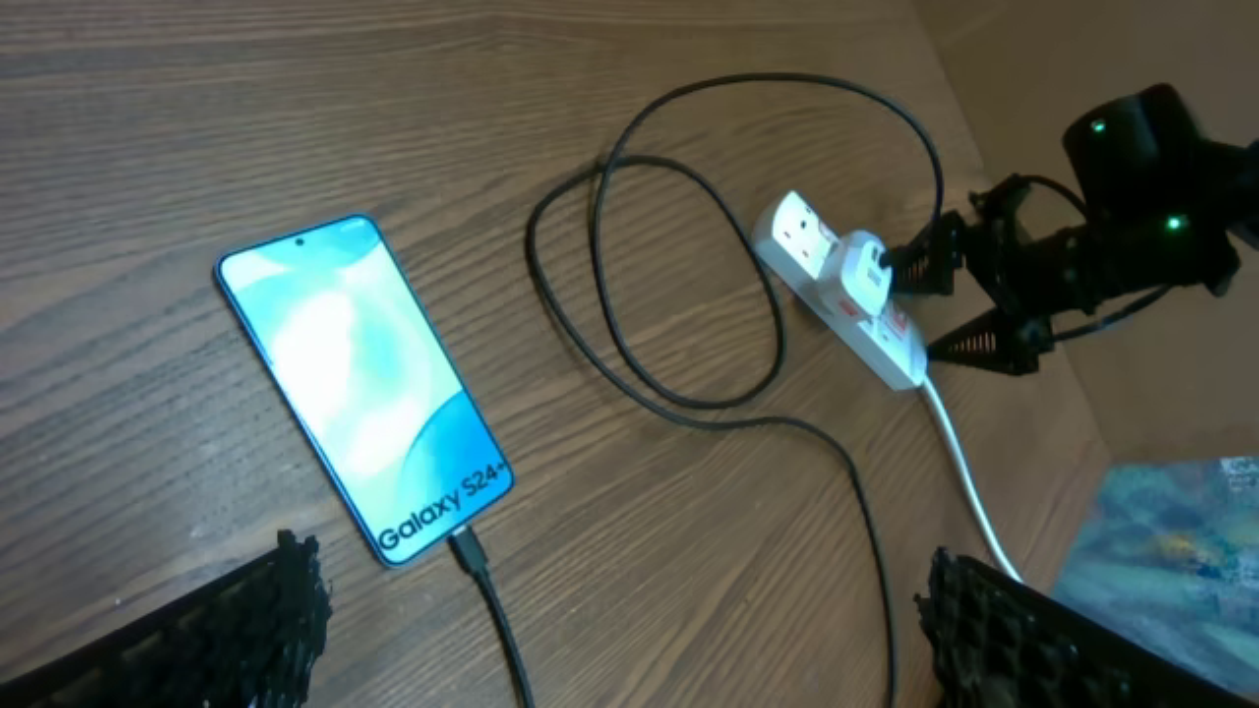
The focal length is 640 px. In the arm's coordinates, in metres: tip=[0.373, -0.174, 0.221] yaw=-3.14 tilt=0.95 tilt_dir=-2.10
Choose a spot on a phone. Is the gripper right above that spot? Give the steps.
Phone: pixel (325, 303)
Where the gripper would land: (315, 566)
Offset right in the picture ≈ -0.015 m
Offset up in the picture ≈ 0.115 m
Picture right, in the arm's axes = (cos(yaw), sin(yaw)) = (cos(-3.14), sin(-3.14)) = (-1.000, -0.002)
Picture up, in the arm's axes = (-sin(yaw), cos(yaw)) = (0.002, -1.000)
Move = offset right * picture right + offset up * picture up = -0.015 * (-1.000, -0.002) + 0.115 * (0.002, -1.000) = (0.015, -0.115) m
Target = tip + move = (0.373, -0.174) + (0.015, -0.115) = (0.388, -0.289) m
Distance to move = sqrt(0.015^2 + (-0.115)^2) = 0.116 m
Lined up (within 0.02 m)? 0.116 >= 0.02, so no
